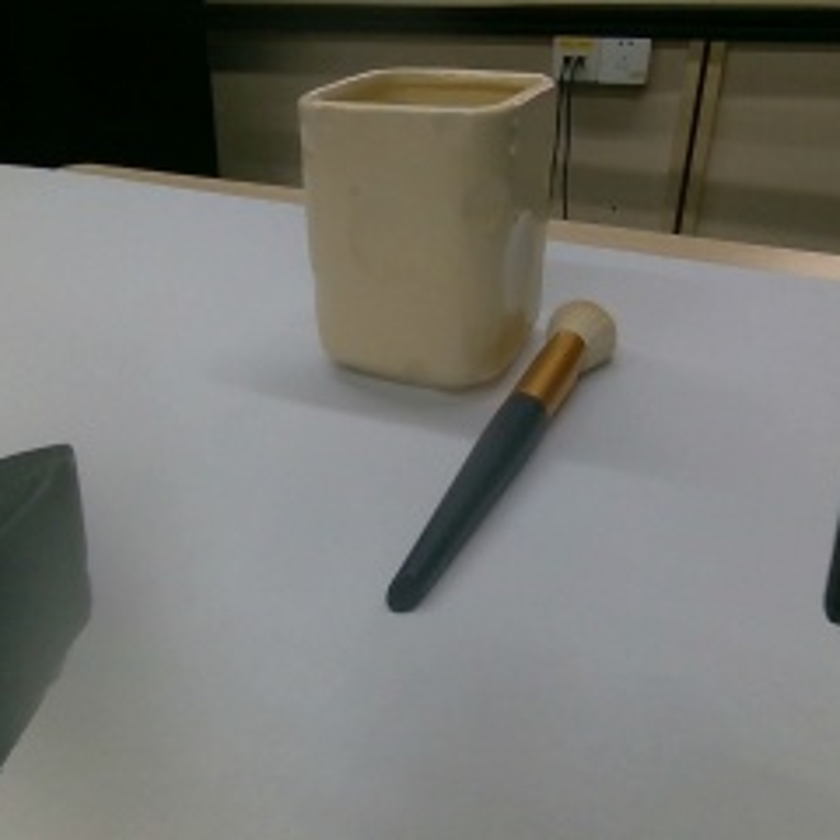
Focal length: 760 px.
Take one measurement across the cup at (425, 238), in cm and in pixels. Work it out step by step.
Real span: about 13.3 cm
Edges: (425, 71), (425, 383)
Span in the image = 383 - 71 = 312 px
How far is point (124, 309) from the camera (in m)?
0.39
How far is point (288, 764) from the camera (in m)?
0.17
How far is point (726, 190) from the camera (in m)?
1.40
